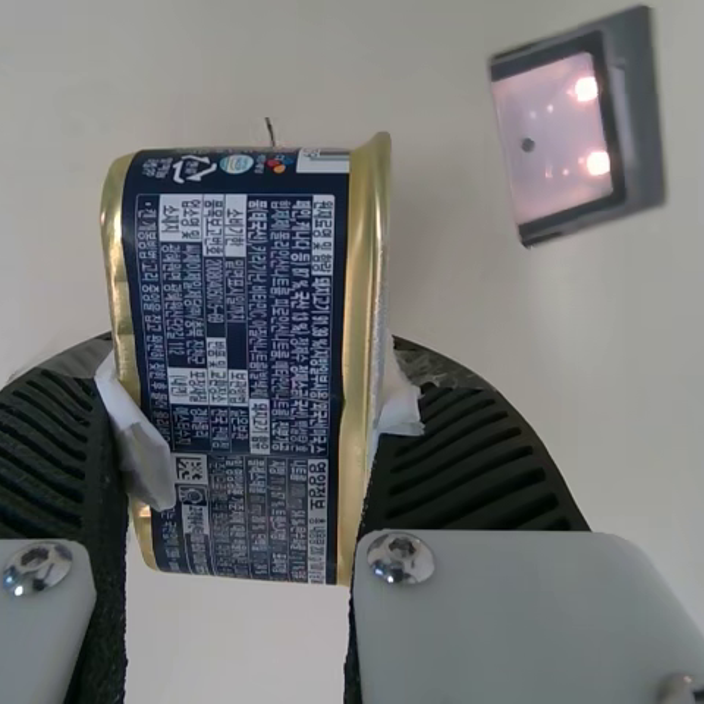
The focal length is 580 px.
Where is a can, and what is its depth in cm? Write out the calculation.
Pixel: (238, 484)
Edge pixels: (240, 148), (288, 581)
Span in pixels = √((288 − 240)² + (581 − 148)²) = 436 px
Actual span ≈ 7.9 cm
Distance from the camera = focal length × actual span / span in pixels = 580 × 7.9 / 436 = 10.5 cm
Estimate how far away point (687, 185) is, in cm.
19.0
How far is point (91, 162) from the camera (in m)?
0.169
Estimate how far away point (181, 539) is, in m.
0.110
